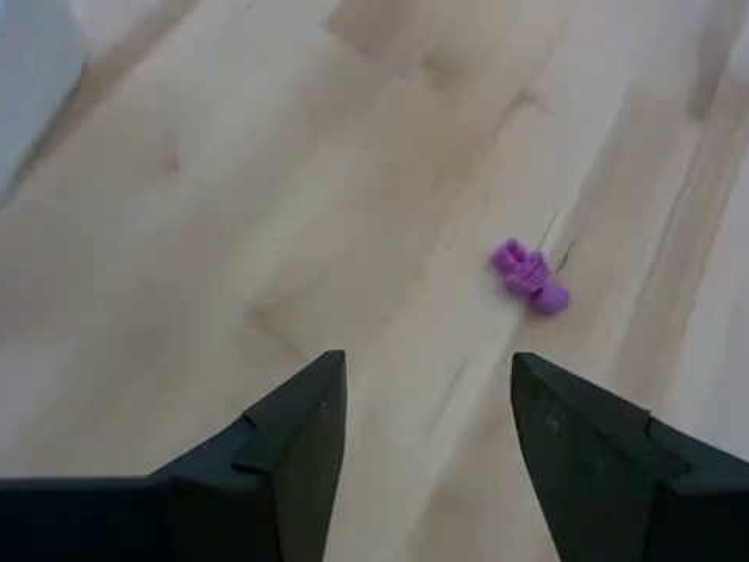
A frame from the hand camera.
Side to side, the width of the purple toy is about 17 mm.
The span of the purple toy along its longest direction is 33 mm.
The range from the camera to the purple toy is 196 mm.
